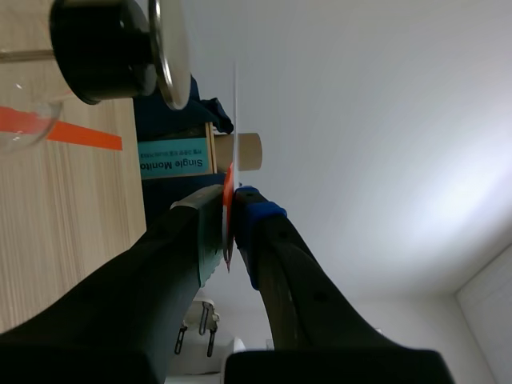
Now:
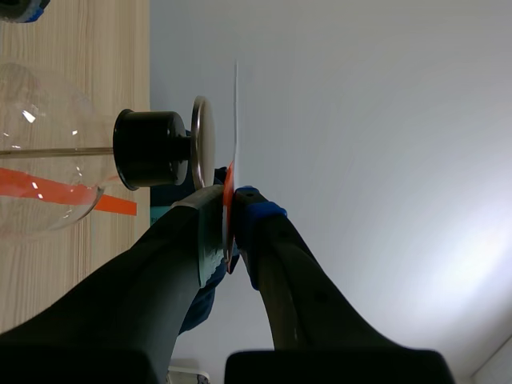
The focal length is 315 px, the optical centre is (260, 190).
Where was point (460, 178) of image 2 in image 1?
[462, 105]
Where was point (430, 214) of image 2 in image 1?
[428, 143]
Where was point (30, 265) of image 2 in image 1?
[3, 202]
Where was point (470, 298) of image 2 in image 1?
[460, 225]
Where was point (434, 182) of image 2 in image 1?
[434, 110]
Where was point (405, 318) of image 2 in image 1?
[396, 246]
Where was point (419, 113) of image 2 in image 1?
[425, 32]
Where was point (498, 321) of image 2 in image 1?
[483, 245]
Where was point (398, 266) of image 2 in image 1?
[392, 196]
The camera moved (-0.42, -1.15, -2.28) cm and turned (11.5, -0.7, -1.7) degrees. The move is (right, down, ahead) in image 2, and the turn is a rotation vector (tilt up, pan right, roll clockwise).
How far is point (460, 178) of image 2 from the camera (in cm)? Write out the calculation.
Match in image 1: (462, 105)
Lens distortion: small
With the camera's turn undone = (462, 105) rotated by (-11.5, 0.7, 1.7) degrees = (463, 176)
Shift in x = 463 - 460 = 3 px, too small to triangulate
Depth ≈ 112.2 cm
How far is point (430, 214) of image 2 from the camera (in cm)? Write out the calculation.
Match in image 1: (428, 143)
Lens distortion: small
With the camera's turn undone = (428, 143) rotated by (-11.5, 0.7, 1.7) degrees = (432, 212)
Shift in x = 432 - 430 = 2 px, too small to triangulate
Depth ≈ 121.3 cm
